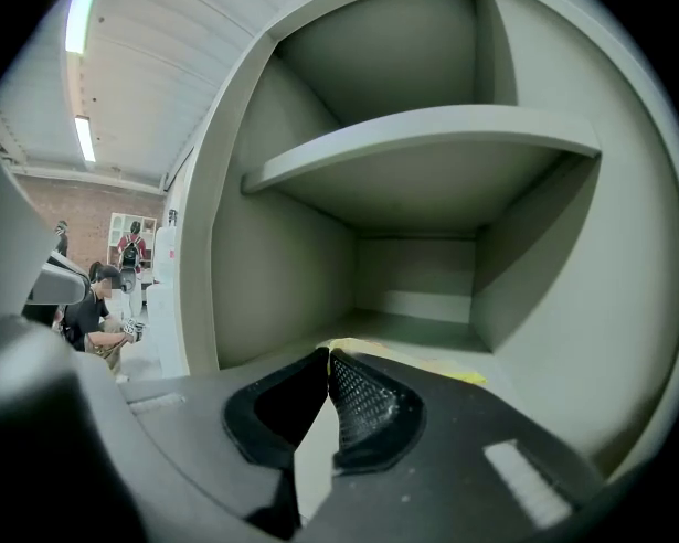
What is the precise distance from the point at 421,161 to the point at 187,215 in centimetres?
17.7

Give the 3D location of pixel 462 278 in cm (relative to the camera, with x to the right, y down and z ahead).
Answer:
(28.4, 1.8, 33.9)

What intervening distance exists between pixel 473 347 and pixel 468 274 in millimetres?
181

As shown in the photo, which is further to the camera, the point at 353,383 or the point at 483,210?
the point at 483,210

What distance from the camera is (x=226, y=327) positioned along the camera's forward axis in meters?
0.145

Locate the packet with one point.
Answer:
(351, 343)

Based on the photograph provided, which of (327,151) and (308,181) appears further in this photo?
(308,181)

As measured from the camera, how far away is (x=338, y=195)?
20.1 cm

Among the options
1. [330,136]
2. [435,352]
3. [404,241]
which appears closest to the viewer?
[330,136]

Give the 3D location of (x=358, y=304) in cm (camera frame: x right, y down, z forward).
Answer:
(5.4, 9.3, 46.9)

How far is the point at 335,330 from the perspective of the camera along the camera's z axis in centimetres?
30.2

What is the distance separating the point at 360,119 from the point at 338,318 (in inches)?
17.57

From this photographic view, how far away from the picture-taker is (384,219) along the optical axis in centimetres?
30.0

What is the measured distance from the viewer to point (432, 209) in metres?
0.213

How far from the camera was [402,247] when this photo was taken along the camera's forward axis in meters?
0.410

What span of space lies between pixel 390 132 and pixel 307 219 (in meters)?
0.190

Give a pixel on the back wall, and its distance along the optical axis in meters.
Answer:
(413, 266), 0.397 meters

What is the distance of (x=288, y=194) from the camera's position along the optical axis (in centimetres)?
20.2

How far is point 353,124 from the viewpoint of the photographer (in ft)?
0.975
